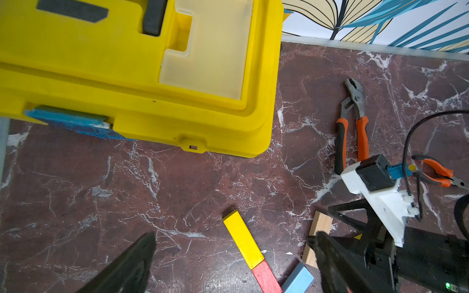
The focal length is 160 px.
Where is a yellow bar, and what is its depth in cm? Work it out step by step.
Location: (233, 221)
Opposite edges: (229, 214), (257, 264)
Size in pixels = sqrt((257 - 229)^2 + (264 - 214)^2) = 57 px
Actual size: about 9.4 cm
Depth = focal length * actual size / size in pixels = 160 * 9.4 / 57 = 26.4 cm
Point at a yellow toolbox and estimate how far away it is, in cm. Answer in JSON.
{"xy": [168, 66], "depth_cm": 13.5}
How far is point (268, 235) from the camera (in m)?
0.306
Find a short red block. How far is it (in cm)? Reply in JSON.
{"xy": [266, 279], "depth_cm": 28.2}
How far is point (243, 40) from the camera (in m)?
0.148
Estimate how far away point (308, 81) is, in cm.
35.9
